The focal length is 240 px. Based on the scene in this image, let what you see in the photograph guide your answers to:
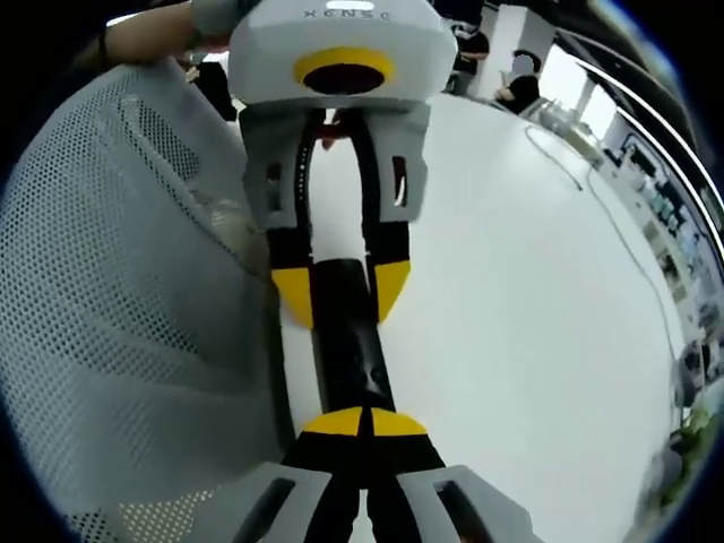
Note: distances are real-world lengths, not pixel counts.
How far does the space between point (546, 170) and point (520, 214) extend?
27.2cm

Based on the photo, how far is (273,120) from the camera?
82 millimetres

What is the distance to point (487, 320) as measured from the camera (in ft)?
0.569

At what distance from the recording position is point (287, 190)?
0.104m

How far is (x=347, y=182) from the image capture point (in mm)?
239

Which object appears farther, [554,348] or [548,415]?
[554,348]

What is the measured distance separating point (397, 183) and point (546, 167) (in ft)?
1.693

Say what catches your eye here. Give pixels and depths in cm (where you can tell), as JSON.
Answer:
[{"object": "thin cable", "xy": [620, 235]}, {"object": "remote", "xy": [348, 351], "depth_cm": 13.9}]

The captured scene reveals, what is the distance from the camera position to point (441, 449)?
0.126 meters

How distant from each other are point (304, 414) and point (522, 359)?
0.557ft

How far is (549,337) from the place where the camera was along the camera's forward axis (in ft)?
0.556

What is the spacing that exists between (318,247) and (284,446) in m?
0.157

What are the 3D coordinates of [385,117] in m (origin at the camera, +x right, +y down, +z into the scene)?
(0.010, -0.079, 0.088)

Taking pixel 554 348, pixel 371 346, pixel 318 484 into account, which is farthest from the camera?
pixel 554 348

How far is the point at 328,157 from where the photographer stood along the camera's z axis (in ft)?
0.865

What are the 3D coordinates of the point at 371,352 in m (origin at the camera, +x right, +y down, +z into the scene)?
(0.005, 0.038, 0.141)

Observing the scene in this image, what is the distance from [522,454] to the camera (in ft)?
0.394

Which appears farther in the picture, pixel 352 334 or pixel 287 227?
pixel 352 334
